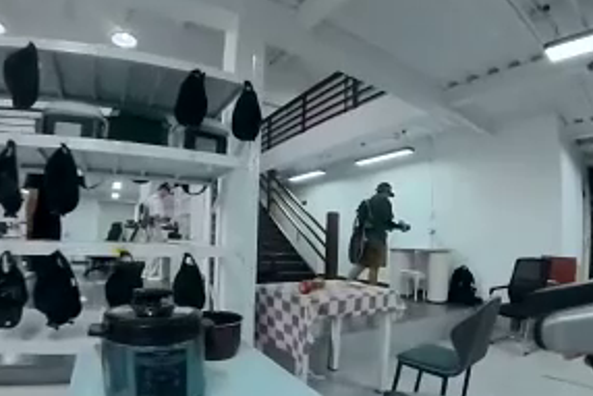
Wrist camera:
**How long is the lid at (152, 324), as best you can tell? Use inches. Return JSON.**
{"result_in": 8.7}

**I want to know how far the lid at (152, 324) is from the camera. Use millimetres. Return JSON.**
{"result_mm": 639}

